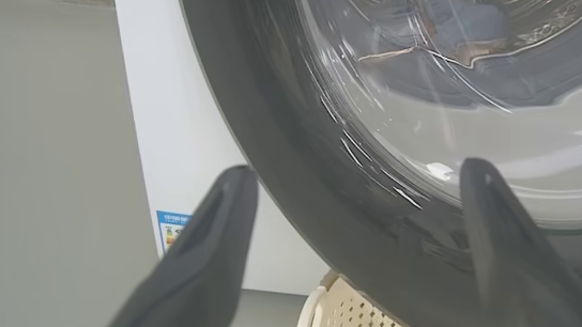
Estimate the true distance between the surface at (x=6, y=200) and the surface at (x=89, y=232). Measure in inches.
5.4 inches

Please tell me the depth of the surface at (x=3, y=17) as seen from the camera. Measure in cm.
117.7 centimeters

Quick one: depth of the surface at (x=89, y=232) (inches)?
28.7 inches

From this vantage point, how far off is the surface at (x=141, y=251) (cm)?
69.6 centimeters

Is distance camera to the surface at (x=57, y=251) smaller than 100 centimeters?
yep

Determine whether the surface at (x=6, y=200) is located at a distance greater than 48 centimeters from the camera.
yep

